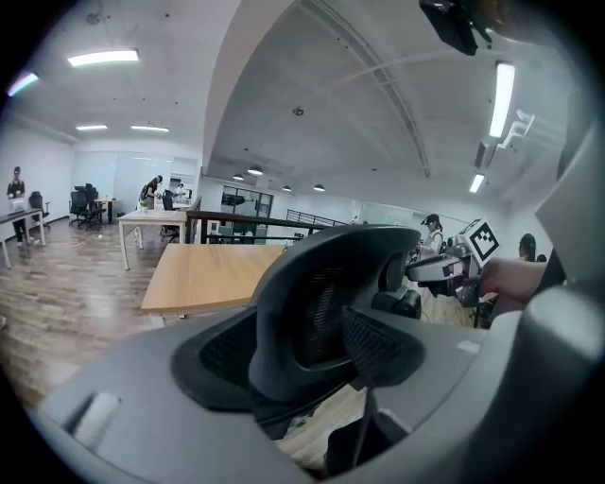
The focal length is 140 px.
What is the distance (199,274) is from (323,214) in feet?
19.893

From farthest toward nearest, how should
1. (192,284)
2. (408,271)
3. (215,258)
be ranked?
(215,258) → (192,284) → (408,271)

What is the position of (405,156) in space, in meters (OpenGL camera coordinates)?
(3.003, 2.421, -3.316)

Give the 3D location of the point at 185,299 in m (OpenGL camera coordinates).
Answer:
(-0.512, -0.265, -0.497)

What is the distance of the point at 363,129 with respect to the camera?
8.993 feet

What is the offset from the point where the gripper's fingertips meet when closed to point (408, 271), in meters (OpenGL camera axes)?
(0.214, -0.015, -0.144)

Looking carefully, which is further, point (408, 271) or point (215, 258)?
point (215, 258)

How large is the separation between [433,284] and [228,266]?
1.012m

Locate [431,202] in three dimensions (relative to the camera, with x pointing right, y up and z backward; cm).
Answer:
(450.7, 126.5, -391.7)

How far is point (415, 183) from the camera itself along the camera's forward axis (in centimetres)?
419.3

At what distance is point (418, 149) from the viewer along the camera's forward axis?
2.750 m

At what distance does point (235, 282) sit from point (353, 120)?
3700 millimetres

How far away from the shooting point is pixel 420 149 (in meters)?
2.696

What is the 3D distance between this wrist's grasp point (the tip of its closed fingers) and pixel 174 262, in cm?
102.6

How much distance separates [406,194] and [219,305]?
19.923 ft

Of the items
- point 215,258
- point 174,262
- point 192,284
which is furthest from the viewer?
point 215,258

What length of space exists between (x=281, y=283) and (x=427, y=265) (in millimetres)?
284

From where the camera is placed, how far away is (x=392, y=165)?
412.0 centimetres

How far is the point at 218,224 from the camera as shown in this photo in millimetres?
7675

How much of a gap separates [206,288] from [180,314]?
0.182 meters

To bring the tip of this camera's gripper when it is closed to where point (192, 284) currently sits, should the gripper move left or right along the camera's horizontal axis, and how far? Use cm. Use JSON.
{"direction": "left", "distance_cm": 56.9}

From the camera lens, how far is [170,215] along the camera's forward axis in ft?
6.131

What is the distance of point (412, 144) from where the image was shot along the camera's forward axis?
263.3 centimetres

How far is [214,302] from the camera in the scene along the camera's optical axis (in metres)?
0.542
